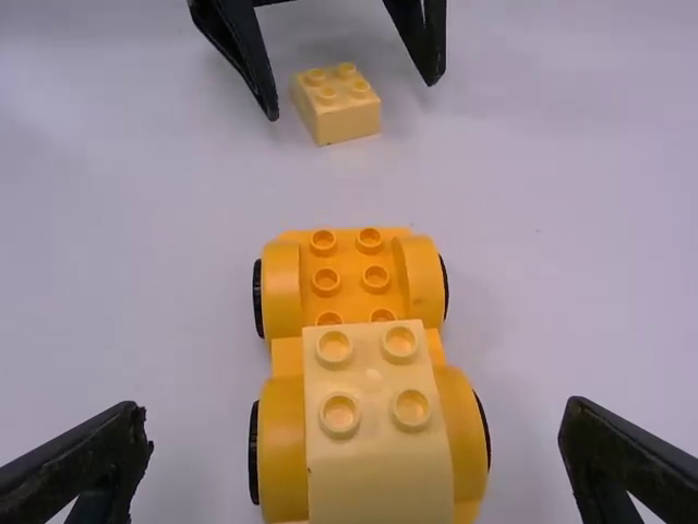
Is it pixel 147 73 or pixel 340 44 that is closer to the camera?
pixel 147 73

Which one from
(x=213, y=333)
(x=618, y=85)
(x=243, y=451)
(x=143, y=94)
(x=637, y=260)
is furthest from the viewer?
(x=618, y=85)

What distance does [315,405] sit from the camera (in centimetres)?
9.8

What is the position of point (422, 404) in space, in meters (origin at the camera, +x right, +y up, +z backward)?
(0.017, -0.032, -0.099)

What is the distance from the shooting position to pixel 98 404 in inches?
5.35

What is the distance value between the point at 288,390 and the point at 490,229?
0.119 m

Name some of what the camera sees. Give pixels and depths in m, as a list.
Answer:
- pale yellow block (376,438): 0.094 m

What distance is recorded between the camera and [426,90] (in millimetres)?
245

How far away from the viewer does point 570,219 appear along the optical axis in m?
0.191

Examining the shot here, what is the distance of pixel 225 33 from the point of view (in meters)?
0.207

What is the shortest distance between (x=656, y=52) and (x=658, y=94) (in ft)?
0.174

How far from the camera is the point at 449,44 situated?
0.909ft

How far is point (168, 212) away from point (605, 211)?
19.6 centimetres

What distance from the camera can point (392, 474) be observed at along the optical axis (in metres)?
0.091

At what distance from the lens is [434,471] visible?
0.303 ft

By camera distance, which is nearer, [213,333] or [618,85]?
[213,333]

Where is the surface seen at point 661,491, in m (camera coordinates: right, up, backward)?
(0.047, -0.034, -0.065)

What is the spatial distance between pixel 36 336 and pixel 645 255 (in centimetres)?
23.9
